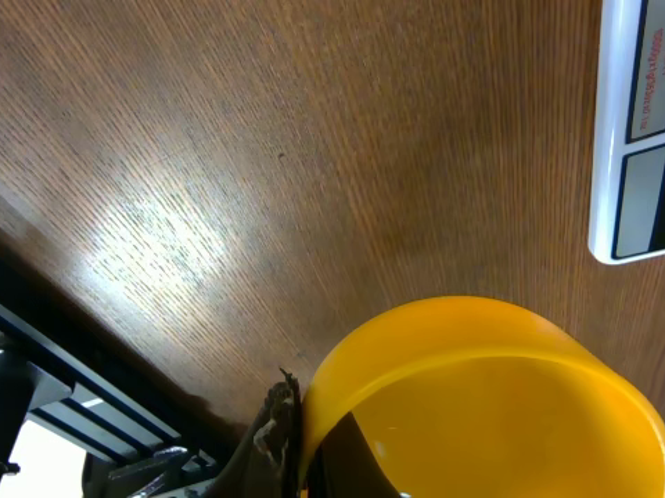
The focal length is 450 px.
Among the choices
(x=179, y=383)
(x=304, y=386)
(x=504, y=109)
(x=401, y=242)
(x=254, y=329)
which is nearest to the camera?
(x=504, y=109)

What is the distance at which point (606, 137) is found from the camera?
0.612 feet

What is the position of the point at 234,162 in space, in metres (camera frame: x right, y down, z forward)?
(-0.040, -0.035, 0.180)

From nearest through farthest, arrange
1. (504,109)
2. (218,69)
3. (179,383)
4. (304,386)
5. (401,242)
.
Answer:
1. (218,69)
2. (504,109)
3. (401,242)
4. (179,383)
5. (304,386)

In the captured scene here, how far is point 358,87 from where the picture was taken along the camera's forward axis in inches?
6.60

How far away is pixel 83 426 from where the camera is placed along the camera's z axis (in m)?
0.261

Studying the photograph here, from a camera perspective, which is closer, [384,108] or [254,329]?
[384,108]

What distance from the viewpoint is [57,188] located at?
0.573 feet

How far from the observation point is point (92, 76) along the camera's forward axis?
5.89 inches

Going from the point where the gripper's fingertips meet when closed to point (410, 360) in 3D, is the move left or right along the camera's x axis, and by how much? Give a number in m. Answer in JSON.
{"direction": "right", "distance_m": 0.017}

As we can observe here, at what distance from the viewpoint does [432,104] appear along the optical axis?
17.7cm

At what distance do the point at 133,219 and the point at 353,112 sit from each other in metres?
0.103

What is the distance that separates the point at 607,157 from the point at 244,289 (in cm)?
17.5

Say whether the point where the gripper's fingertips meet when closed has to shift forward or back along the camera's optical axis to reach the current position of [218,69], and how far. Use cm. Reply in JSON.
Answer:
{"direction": "forward", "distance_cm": 6.0}

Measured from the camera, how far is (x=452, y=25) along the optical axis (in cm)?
15.8

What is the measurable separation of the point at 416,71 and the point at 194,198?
102 millimetres

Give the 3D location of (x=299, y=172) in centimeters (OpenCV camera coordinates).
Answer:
(-1.4, -3.2, 18.8)

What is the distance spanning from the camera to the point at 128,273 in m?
0.210

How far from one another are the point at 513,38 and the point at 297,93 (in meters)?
0.081

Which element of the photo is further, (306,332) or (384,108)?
(306,332)

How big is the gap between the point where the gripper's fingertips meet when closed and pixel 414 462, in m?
0.030

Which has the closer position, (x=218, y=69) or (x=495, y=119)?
(x=218, y=69)

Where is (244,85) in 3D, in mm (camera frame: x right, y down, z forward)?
(-32, -59, 160)

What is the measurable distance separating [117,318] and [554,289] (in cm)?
24.6

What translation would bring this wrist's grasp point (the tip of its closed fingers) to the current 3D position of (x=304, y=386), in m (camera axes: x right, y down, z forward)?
(-0.015, 0.058, 0.204)

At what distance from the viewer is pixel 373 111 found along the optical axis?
17.5 cm

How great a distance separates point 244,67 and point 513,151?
119mm
